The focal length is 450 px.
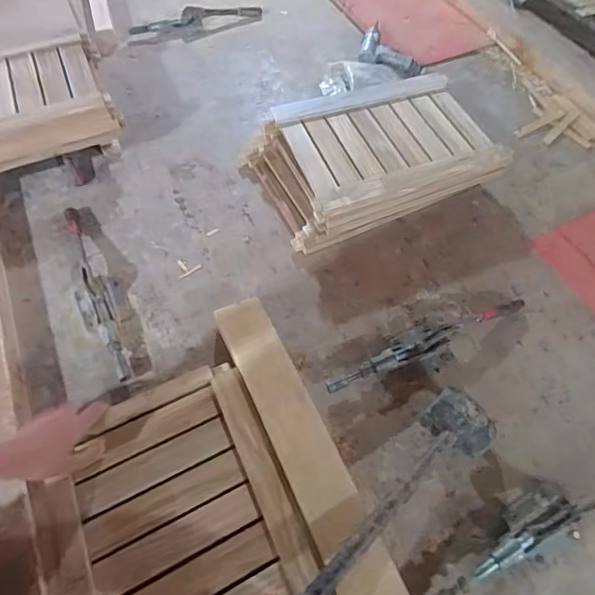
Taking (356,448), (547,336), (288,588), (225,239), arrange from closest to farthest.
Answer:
(288,588) → (356,448) → (547,336) → (225,239)

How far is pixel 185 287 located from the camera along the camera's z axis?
2.782 ft

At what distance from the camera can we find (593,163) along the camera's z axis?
3.333ft

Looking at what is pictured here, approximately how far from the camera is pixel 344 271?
2.806 ft

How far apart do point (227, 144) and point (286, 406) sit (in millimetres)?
640

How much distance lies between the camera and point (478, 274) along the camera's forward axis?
2.797 ft

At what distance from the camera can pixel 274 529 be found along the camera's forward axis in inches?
23.98

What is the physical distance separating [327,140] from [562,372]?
24.76 inches

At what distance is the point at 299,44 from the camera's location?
128.9 cm

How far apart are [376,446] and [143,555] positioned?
34.6 cm

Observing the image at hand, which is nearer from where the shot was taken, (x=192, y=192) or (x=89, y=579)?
(x=89, y=579)

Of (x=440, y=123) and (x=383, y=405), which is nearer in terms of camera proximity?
(x=383, y=405)

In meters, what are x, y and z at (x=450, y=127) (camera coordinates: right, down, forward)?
(0.342, -0.379, 0.959)

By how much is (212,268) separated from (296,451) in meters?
0.387

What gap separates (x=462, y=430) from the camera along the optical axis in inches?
25.45

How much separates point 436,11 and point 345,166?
2.785 feet

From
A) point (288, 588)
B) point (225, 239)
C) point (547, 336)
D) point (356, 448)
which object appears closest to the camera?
point (288, 588)

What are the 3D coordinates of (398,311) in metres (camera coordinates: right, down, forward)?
(0.186, 0.024, 0.813)

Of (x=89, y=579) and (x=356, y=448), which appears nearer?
(x=89, y=579)

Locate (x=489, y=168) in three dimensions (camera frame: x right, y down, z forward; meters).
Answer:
(0.397, -0.267, 0.888)

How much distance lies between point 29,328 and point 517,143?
1.126m

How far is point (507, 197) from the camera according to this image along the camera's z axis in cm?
95.0

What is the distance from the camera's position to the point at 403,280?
84.9 centimetres
